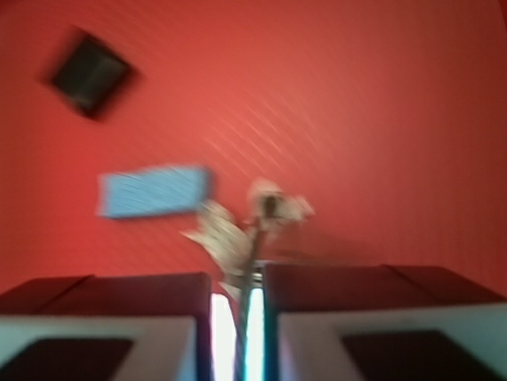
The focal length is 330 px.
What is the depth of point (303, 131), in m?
0.213
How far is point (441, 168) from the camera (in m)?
0.198
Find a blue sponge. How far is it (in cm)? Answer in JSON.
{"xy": [156, 191], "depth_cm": 21.1}
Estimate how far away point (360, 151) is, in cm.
20.7
